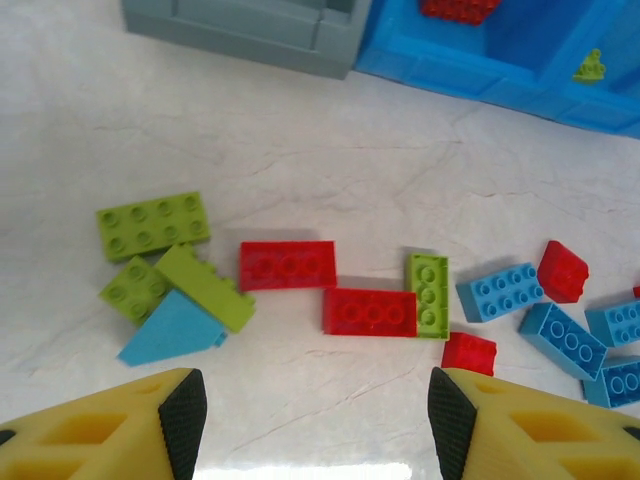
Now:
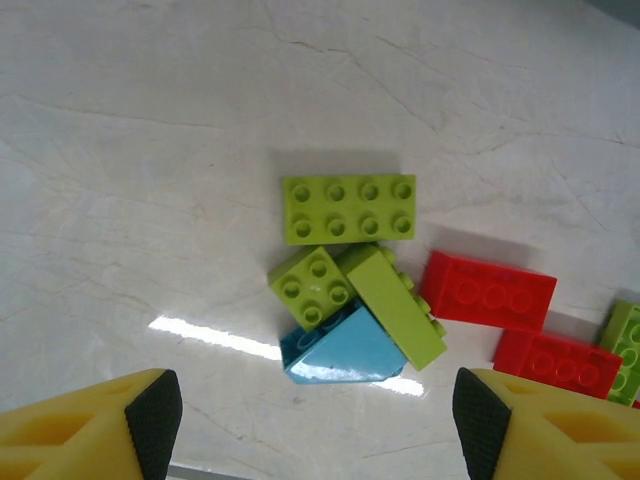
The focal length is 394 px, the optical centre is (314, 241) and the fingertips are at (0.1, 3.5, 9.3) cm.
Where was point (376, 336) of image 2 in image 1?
[192, 311]
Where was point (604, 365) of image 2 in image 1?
[405, 303]
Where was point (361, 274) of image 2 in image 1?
[165, 263]
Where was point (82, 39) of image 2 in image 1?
out of view
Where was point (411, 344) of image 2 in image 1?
[224, 313]
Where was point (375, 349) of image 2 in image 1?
[193, 323]
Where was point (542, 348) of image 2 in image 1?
[347, 300]
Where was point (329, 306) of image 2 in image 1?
[151, 299]
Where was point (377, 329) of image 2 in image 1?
[191, 305]
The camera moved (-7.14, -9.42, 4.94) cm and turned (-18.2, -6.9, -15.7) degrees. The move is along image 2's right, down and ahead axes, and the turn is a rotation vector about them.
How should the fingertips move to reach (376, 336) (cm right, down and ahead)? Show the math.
Same point in image 1: (192, 311)
Lens distortion: small
Without the rotation = (192, 311) rotated by (18.2, 6.9, 15.7) degrees = (245, 157)
Disparity in y = 157 - 336 = -179 px
Pixels from centre = 157 - 241 = -84 px
Depth = (focal length * move down - pixels from centre * move ahead) / disparity = (394 * (-9.42) - (-84) * 4.94) / (-179) = (-3711.48 - (-414.96)) / (-179) = -3296.52 / (-179) = 18.4 cm
Right of the camera = (x - centre x) * depth / focal length = (376 - 314) * 18.4 / 394 = 2.9 cm
Down from the camera = (y - centre y) * depth / focal length = (336 - 241) * 18.4 / 394 = 4.4 cm
From the fingertips = (right, down, depth) - fingertips = (2.9, 4.4, 18.4) - (0.1, 3.5, 9.3) = (2.8, 0.9, 9.1) cm
Between the fingers? no
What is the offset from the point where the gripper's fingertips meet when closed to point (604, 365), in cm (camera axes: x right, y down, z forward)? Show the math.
Same point in image 1: (405, 303)
Lens distortion: small
Without the rotation = (405, 303) rotated by (18.2, 6.9, 15.7) degrees = (452, 208)
Disparity in y = 208 - 365 = -157 px
Pixels from centre = 208 - 241 = -33 px
Depth = (focal length * move down - pixels from centre * move ahead) / disparity = (394 * (-9.42) - (-33) * 4.94) / (-157) = (-3711.48 - (-163.02)) / (-157) = -3548.46 / (-157) = 22.6 cm
Right of the camera ~ 16.9 cm
Down from the camera ~ 7.2 cm
From the fingertips = (right, down, depth) - fingertips = (16.9, 7.2, 22.6) - (0.1, 3.5, 9.3) = (16.8, 3.7, 13.3) cm
Between the fingers? no
